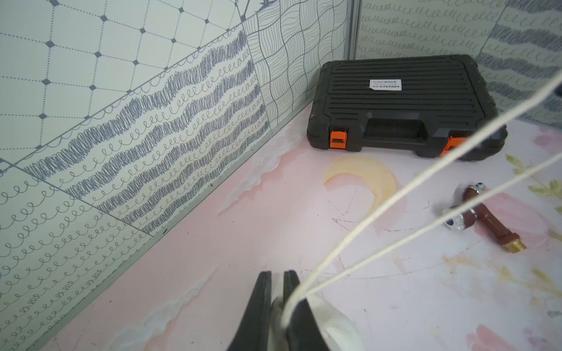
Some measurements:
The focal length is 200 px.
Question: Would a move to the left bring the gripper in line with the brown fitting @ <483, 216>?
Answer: nope

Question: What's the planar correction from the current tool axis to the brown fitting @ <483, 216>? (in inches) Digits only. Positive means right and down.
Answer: (13.9, 5.1)

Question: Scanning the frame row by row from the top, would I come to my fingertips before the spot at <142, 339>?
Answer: yep

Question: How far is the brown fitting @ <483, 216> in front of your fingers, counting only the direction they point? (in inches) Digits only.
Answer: 8.1

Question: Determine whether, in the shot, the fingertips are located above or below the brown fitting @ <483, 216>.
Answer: below

